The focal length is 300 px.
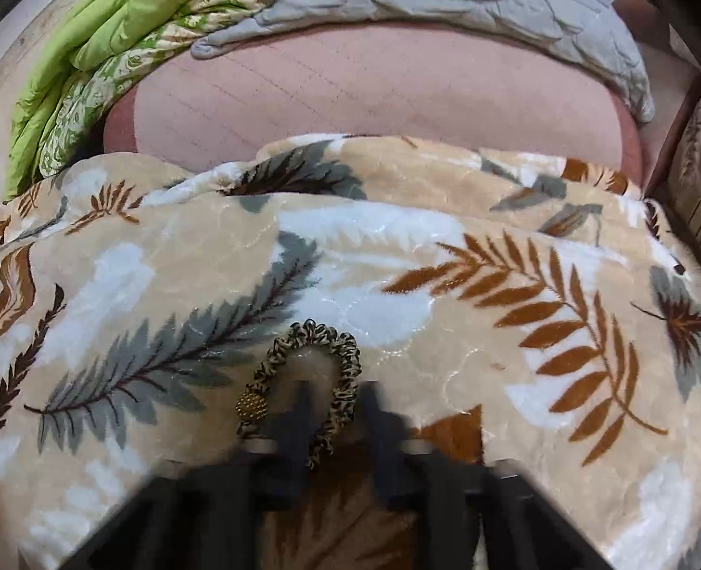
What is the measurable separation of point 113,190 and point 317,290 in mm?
252

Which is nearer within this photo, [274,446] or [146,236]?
[274,446]

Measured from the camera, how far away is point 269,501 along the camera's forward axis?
0.058 m

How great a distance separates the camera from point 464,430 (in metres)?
0.106

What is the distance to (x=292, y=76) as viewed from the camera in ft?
0.767

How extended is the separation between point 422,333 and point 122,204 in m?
0.280

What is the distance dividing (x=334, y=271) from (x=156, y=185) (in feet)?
0.711

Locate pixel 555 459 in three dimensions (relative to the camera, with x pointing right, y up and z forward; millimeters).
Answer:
(94, -74, 91)

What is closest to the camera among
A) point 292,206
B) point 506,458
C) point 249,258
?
point 506,458

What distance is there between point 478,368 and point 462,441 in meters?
0.035

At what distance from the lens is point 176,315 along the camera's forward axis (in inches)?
5.66

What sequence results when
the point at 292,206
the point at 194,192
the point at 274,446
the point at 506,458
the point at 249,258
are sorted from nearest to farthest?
the point at 274,446 → the point at 506,458 → the point at 249,258 → the point at 292,206 → the point at 194,192

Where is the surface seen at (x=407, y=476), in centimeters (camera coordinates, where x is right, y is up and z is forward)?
(1.4, -4.5, 5.9)

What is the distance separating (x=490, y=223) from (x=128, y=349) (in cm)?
24.6

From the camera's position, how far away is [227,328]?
14.0 centimetres

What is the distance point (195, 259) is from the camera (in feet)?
0.559

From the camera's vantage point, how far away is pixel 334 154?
228 mm

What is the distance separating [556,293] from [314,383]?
15.3 centimetres

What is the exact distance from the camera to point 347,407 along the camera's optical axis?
111mm

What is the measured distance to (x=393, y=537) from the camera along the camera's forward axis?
79 mm

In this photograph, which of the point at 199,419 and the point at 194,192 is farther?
the point at 194,192

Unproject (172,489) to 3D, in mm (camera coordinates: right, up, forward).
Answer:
(-45, -51, 51)

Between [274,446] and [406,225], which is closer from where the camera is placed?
[274,446]
